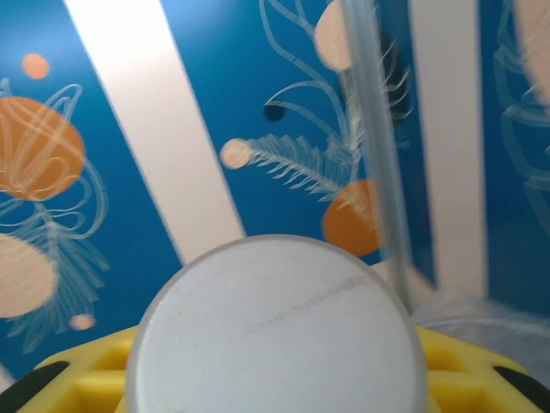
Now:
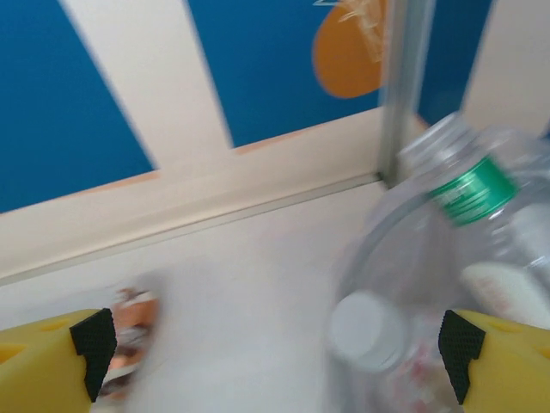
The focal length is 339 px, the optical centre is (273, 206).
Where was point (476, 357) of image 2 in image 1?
on the gripper
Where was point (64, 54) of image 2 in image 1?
[157, 244]
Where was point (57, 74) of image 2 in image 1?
[150, 256]
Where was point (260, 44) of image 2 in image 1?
[284, 227]
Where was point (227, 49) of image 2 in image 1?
[262, 232]
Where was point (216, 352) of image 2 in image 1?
out of view
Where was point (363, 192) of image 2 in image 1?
hidden
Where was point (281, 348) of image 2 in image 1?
out of view
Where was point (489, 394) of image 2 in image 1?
on the gripper
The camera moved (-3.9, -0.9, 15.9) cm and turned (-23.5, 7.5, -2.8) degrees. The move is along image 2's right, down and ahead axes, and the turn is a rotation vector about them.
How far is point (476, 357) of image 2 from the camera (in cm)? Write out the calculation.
In image 1: it moves with the camera, so can't triangulate
Estimated depth ≈ 7.9 cm
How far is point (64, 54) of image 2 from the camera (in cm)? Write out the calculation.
In image 1: (157, 244)
Lens distortion: small
Without the rotation = (157, 244) rotated by (23.5, -7.5, 2.8) degrees = (99, 92)
Parallax in y = 92 - 54 = 38 px
Pixels from centre = 92 - 206 = -114 px
Depth = (focal length × move down - pixels from centre × move ahead) / parallax = (339 × (-0.9) - (-114) × 15.9) / 38 = (-305.1 - (-1812.6)) / 38 = 1507.5 / 38 = 39.7 cm
